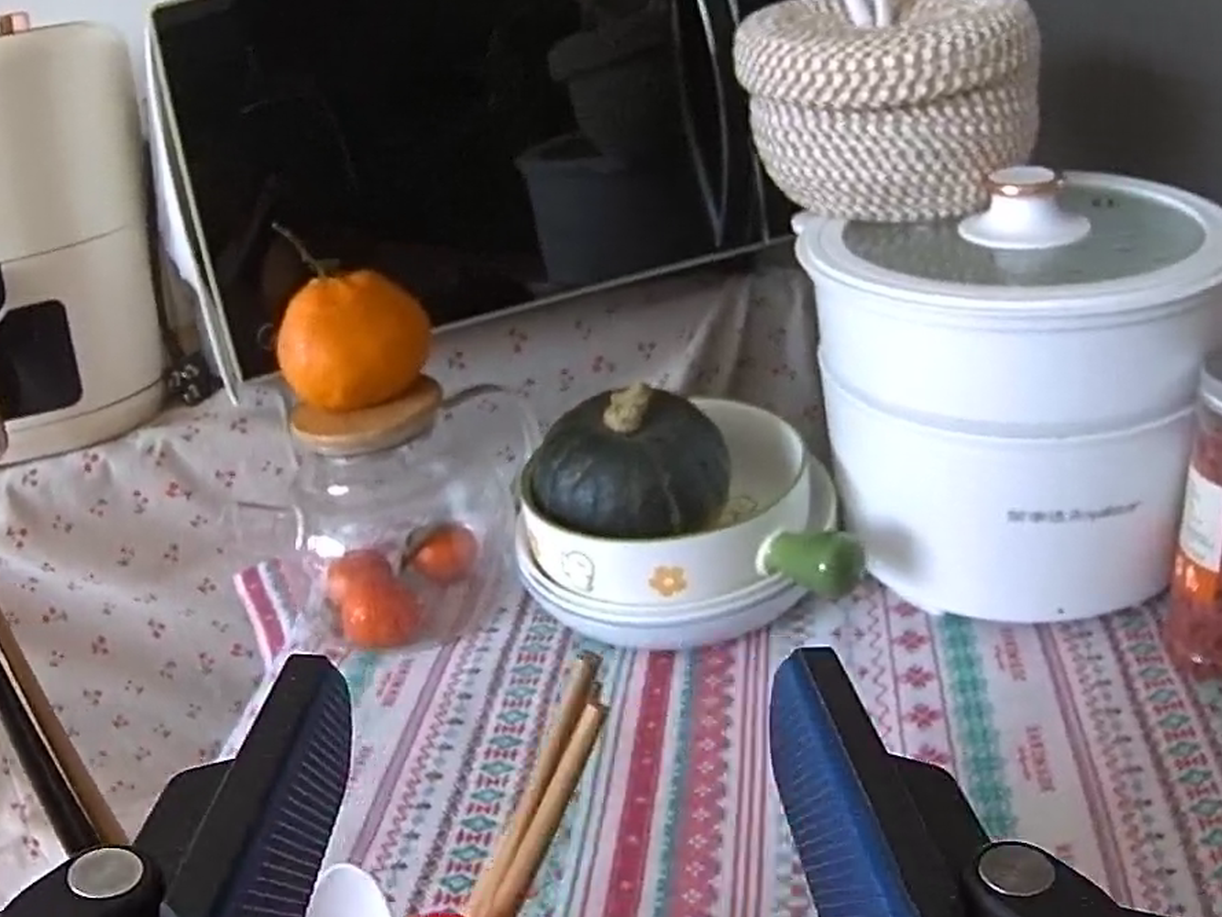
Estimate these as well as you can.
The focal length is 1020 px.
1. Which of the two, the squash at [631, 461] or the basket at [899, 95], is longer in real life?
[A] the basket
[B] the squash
A
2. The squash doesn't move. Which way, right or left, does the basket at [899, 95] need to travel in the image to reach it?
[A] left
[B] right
A
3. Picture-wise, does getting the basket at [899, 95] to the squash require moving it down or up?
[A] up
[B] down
B
